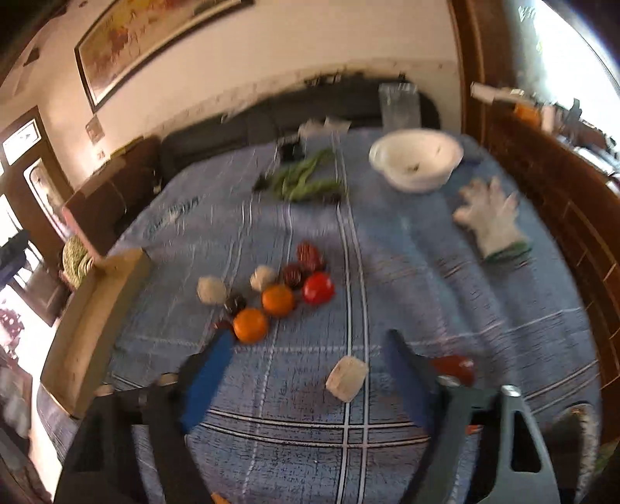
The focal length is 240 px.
> Of the white bowl at column 416, row 159 and the blue checked tablecloth at column 426, row 294, which lies nearer to the camera?
The blue checked tablecloth is closest.
> How wide does the hand have to open to take the red tomato at column 318, row 288?
About 31 millimeters, judging by the image.
> Is the dark red fruit at column 453, row 368 or the white glove at column 490, row 220 the nearer one?
The dark red fruit, I think.
